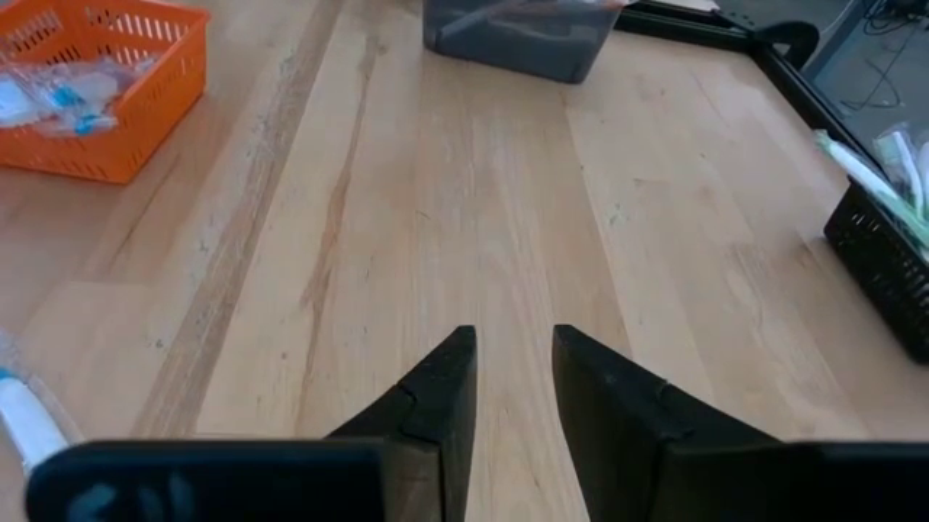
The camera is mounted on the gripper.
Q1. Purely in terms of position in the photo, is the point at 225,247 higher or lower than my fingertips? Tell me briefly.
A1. In the photo, the point at 225,247 appears higher than the fingertips.

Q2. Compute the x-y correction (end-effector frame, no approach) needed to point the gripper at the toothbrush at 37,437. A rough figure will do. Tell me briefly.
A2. Adjust 193 mm left and 83 mm down.

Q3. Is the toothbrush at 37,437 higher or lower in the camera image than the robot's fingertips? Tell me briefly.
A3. The toothbrush at 37,437 is lower in the camera image.

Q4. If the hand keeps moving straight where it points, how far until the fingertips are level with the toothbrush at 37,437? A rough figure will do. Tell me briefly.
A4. The toothbrush at 37,437 is 62 mm ahead.

